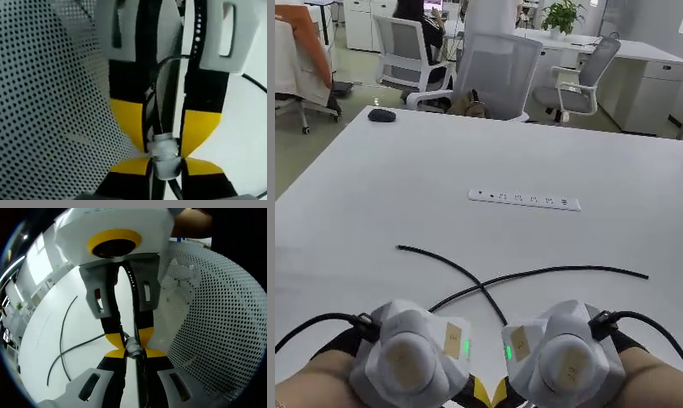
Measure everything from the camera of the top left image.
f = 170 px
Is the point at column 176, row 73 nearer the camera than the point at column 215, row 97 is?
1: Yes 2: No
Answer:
2
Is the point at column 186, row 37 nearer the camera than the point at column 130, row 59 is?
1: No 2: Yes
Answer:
1
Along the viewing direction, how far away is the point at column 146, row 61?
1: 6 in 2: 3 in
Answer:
2
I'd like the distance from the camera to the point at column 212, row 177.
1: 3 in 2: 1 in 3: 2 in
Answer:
1
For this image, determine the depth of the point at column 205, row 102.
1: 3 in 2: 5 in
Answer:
1
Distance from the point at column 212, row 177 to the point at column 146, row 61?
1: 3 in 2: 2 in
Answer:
1
